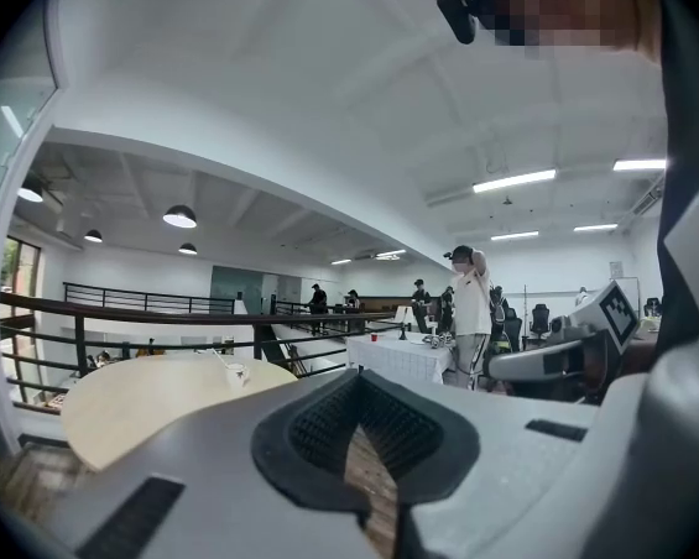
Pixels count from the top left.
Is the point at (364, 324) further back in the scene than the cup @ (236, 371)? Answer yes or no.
Yes
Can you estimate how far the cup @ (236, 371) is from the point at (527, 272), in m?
7.186 metres
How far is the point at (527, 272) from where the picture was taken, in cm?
446.6 centimetres
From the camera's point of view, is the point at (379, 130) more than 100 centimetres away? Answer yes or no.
Yes
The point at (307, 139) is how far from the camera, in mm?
1864 millimetres
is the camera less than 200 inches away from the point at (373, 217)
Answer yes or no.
Yes
